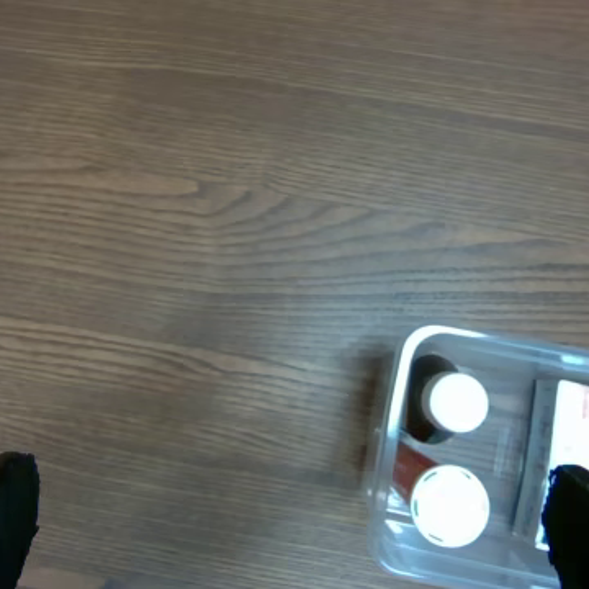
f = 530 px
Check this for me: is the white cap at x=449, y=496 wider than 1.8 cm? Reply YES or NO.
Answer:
YES
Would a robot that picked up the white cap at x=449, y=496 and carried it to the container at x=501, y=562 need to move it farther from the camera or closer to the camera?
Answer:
farther
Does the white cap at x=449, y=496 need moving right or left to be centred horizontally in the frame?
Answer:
left
